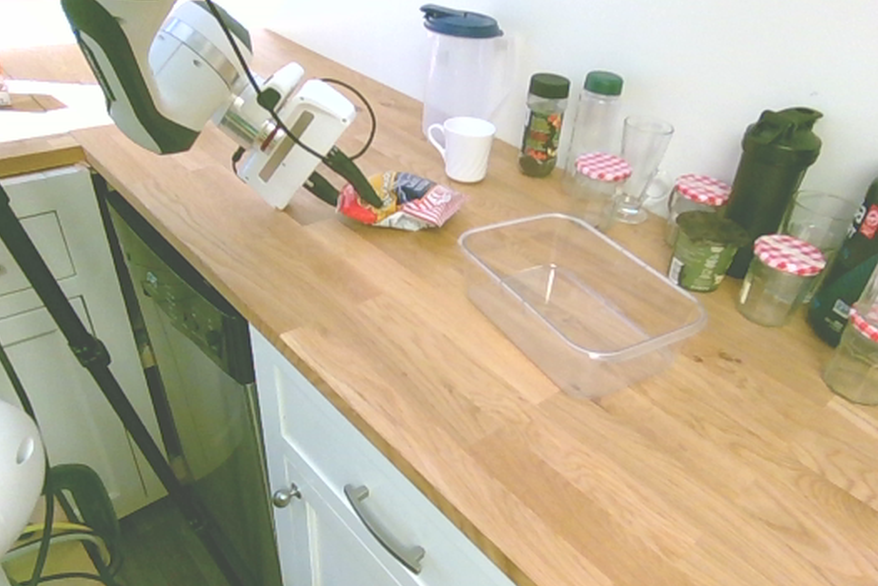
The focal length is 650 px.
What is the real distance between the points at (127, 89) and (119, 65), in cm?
3.7
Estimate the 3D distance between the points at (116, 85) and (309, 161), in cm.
27.2
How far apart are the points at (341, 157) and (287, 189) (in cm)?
9.6
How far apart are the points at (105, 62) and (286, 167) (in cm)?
30.5
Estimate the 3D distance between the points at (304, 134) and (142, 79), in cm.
24.0
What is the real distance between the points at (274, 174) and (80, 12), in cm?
36.5
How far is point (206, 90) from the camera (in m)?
0.719
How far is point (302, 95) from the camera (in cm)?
79.7
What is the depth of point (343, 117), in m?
0.815
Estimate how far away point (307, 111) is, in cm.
82.1
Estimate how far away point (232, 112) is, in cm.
81.1
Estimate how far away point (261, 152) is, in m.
0.874
